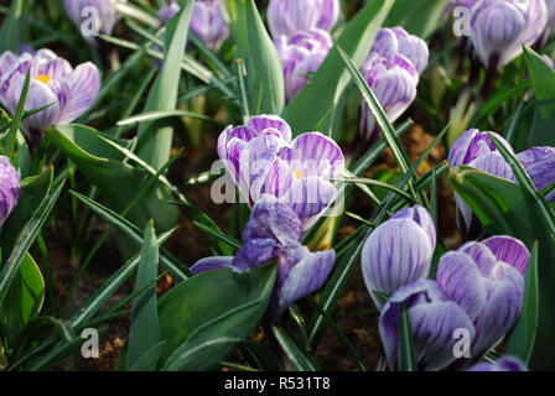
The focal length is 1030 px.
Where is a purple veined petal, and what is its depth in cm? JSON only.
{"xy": [424, 324], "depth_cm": 40.9}
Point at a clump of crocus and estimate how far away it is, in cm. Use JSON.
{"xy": [460, 303], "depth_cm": 41.1}
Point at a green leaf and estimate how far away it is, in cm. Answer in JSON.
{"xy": [145, 308], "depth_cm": 45.1}
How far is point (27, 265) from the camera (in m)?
0.502
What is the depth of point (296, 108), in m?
0.574
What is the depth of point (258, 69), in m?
0.587
